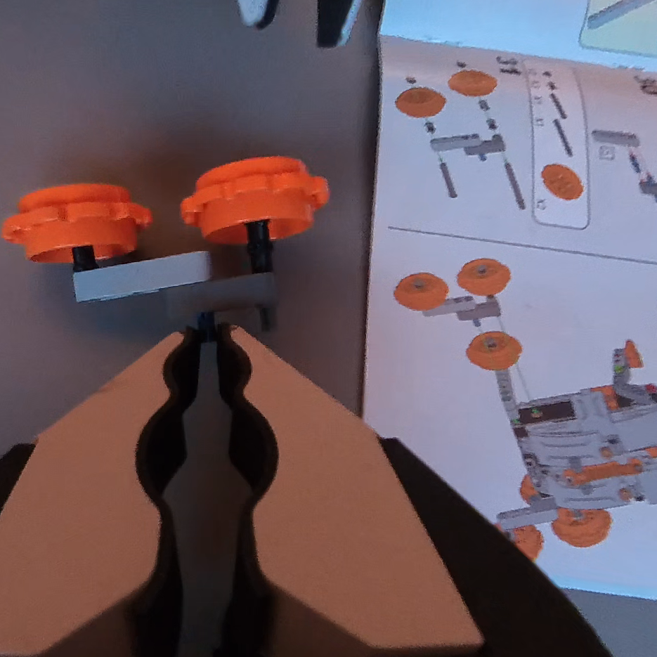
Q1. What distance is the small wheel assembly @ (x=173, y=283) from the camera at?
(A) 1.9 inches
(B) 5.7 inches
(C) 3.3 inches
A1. (B) 5.7 inches

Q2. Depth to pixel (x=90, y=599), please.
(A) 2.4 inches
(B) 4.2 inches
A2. (A) 2.4 inches

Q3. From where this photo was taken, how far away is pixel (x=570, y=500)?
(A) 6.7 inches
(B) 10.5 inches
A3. (A) 6.7 inches

